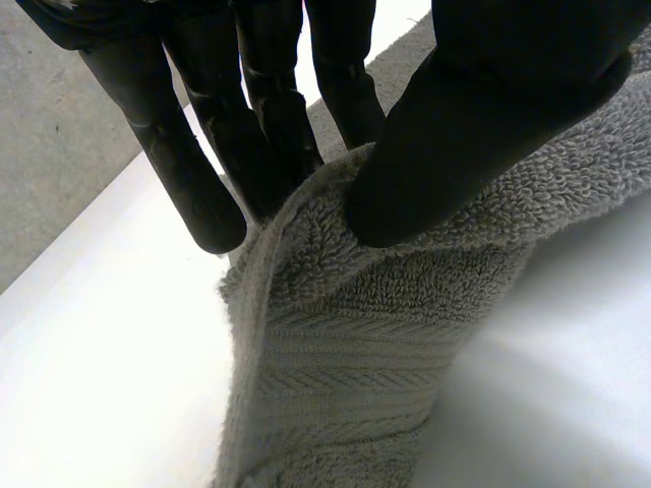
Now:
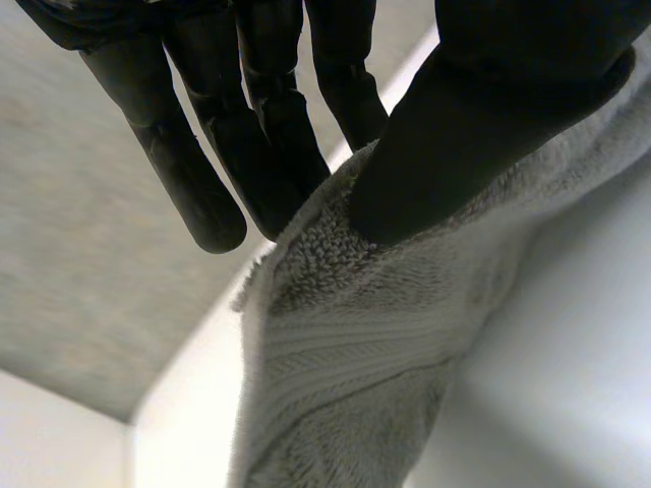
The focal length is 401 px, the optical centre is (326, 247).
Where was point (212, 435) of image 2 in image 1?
[25, 369]
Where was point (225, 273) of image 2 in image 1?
[78, 193]
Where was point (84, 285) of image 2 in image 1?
out of view
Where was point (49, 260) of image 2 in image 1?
out of view
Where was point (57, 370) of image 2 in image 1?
out of view
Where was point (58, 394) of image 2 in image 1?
out of view
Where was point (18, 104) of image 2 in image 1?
out of view
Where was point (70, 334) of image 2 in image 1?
out of view
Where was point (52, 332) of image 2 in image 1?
out of view
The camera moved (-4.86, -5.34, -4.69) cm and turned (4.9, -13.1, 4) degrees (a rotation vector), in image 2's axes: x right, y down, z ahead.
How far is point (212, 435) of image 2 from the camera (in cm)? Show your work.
Same point in image 1: (25, 369)
Lens distortion: small
Corrected for the turn = (25, 369) rotated by (-4.9, 13.1, -4) degrees = (152, 405)
Shift in x = 152 - 212 = -60 px
Pixels from centre = 152 - 326 = -174 px
Depth = (focal length · move right - pixels from centre · move ahead) / shift = (401 · (-4.86) - (-174) · (-4.69)) / (-60) = (-1948.86 - 816.06) / (-60) = -2764.92 / (-60) = 46.1 cm
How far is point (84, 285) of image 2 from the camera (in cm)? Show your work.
Same point in image 1: out of view, so can't triangulate
Depth ≈ 61.9 cm
